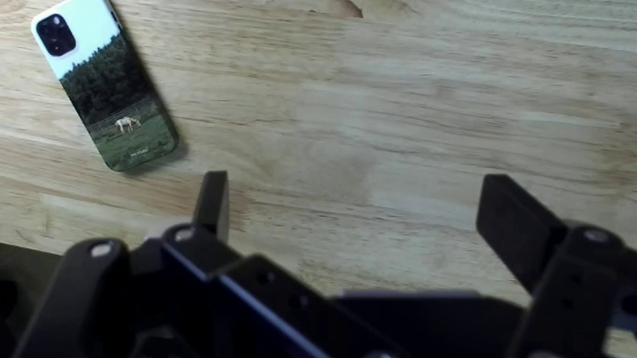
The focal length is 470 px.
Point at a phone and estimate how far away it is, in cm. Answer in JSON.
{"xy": [106, 80], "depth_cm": 39.5}
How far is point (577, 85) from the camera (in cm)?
33.8
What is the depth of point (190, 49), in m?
0.382
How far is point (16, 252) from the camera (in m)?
1.444
